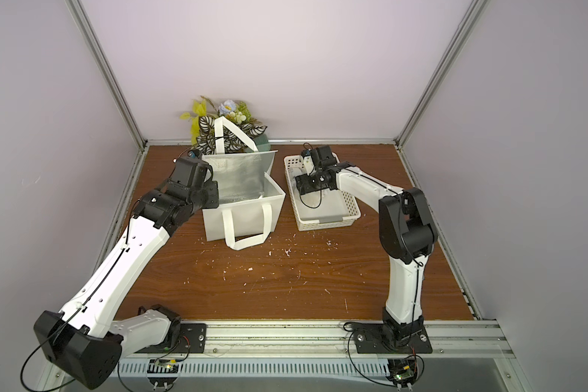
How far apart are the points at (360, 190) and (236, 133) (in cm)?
38.6
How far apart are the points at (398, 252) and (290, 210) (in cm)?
48.6
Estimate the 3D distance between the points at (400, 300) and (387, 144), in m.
0.819
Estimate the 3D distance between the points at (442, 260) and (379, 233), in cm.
48.8
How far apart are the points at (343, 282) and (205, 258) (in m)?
0.446
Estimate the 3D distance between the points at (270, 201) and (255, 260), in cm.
24.6
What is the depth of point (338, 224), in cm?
94.0
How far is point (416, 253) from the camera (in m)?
0.572
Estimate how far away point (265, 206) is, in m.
0.767
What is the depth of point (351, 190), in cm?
68.3
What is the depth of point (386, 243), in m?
0.568
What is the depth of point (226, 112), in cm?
95.4
